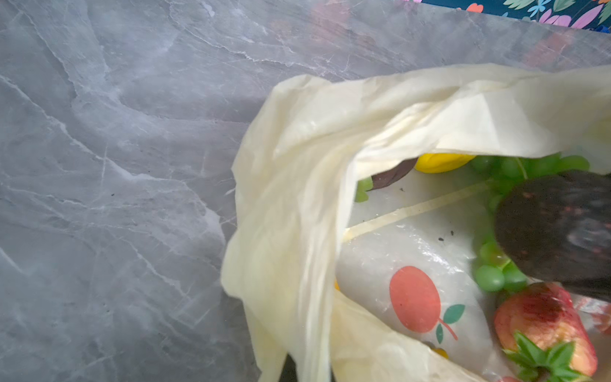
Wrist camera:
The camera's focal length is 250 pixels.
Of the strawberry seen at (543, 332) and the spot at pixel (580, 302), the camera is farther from the spot at pixel (580, 302).
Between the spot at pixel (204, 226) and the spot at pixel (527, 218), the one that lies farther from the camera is the spot at pixel (204, 226).
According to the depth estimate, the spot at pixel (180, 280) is 6.2 inches from the camera.
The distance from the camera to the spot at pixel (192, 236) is 6.8 inches.
